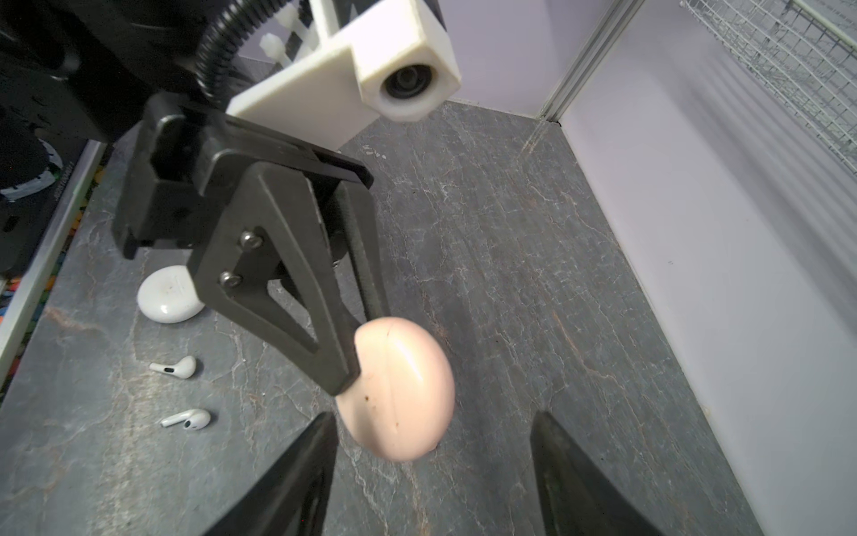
Operator: distance gripper fingertips→the white earbud at pixel (197, 417), in cm? Roughly is fine.
Robot: 23 centimeters
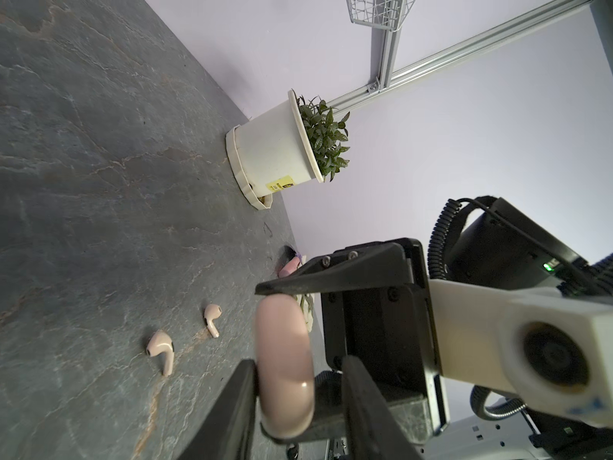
Operator: distance gripper fingertips→the yellow label, in cm? Roughly is fine.
Robot: 41 centimeters
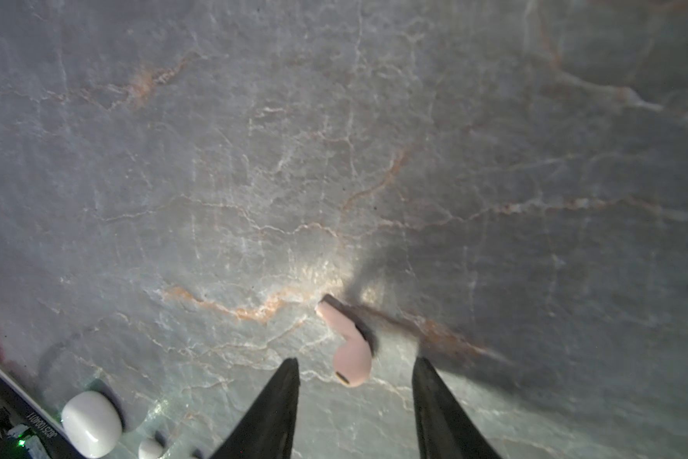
Operator: distance gripper fingertips→the glossy white oval case at pixel (91, 421), in cm? Roughly is fine.
Robot: 24 centimeters
